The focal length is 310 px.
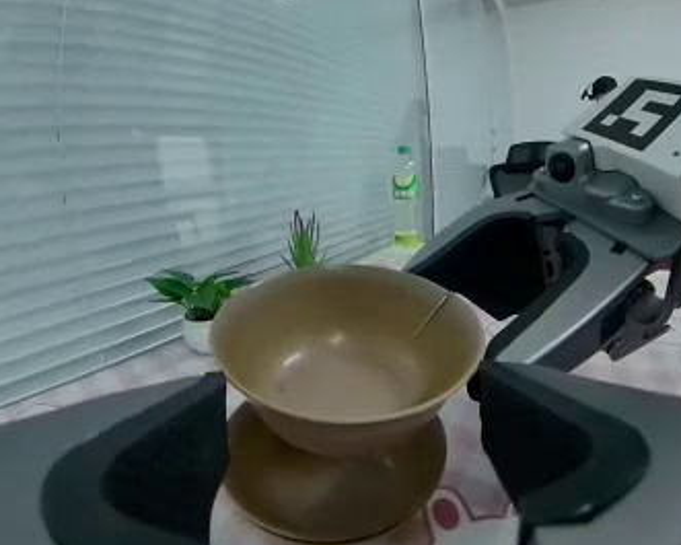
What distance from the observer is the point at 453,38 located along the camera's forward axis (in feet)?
3.32

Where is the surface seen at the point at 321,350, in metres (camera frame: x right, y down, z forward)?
(-0.008, 0.034, 0.133)

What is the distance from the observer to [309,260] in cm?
41.5

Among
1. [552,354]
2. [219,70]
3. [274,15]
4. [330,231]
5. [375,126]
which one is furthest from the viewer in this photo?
[375,126]

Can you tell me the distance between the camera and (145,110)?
29.9 cm

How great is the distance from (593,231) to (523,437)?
0.402ft

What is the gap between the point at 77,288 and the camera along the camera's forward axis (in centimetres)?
28.4

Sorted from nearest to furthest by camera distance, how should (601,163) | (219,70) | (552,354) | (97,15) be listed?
1. (552,354)
2. (601,163)
3. (97,15)
4. (219,70)

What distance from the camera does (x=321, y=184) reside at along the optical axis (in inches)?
22.48

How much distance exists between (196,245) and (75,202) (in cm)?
16.0

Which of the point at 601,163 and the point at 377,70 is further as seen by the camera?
the point at 377,70

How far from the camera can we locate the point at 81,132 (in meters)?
0.25

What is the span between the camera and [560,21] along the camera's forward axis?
6.298 ft

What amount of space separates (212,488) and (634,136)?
0.752ft

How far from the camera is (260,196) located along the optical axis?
1.529 feet

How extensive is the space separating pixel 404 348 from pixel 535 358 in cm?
5.3

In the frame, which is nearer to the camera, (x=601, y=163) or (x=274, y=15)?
(x=601, y=163)

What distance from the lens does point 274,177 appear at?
48.0 centimetres

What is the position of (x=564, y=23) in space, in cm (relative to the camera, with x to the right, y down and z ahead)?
(214.5, -225.0, 191.0)

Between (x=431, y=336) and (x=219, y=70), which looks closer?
(x=431, y=336)

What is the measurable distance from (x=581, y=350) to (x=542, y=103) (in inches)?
126.51

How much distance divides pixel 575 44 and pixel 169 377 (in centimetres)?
360.0

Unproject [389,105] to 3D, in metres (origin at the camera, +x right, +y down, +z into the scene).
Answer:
(0.127, -0.423, 0.708)
